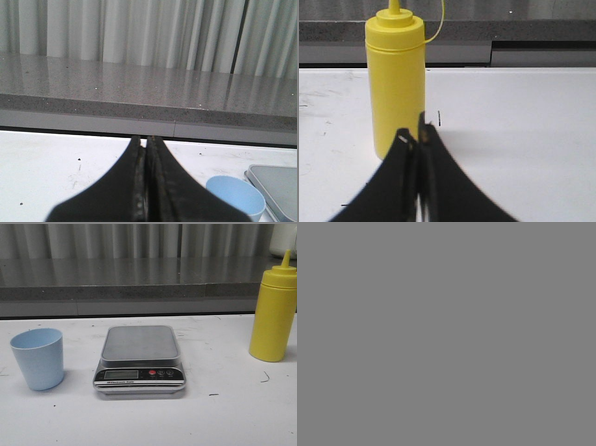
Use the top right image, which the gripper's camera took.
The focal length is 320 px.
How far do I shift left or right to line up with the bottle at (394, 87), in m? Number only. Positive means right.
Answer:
-0.020
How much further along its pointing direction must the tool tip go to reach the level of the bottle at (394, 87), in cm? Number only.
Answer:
19.5
